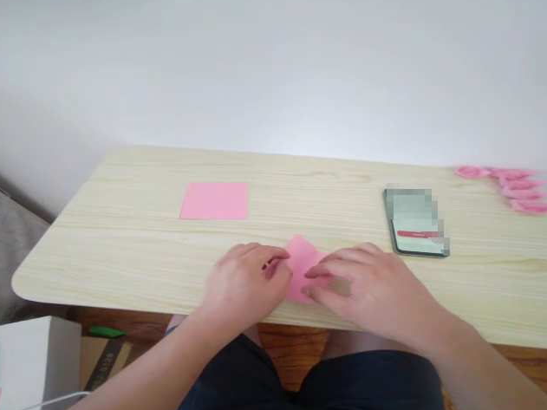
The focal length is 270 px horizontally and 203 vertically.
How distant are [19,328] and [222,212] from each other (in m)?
0.561

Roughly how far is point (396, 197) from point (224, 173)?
0.294m

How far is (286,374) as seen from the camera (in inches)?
29.80

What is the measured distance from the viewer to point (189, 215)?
42.1 centimetres

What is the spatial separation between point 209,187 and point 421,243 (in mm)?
344

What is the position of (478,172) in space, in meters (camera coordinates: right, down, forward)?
(0.372, -0.074, 0.531)

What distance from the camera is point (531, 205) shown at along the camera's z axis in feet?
1.541

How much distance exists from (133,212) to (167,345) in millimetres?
269

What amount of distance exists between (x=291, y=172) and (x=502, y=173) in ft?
1.233

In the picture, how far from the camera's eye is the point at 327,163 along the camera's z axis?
0.541 meters

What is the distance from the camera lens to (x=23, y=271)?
34.0 centimetres

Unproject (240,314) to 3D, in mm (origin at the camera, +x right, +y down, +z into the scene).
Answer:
(-33, 145, 255)

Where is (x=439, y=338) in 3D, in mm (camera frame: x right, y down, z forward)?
(133, 142, 208)

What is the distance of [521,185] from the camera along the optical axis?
0.518 metres

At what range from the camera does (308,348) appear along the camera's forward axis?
0.872 m

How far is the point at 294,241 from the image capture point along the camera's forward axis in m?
0.371

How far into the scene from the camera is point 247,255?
288 mm
